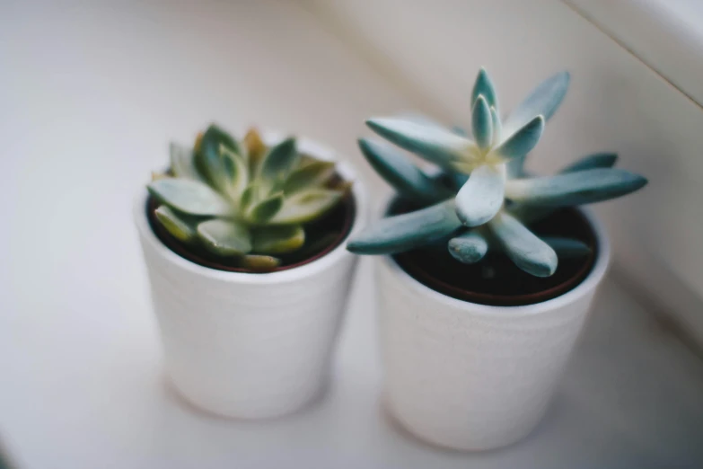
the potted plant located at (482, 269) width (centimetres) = 7.1
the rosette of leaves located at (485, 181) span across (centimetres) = 6.8
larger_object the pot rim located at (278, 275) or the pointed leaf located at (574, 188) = pot rim
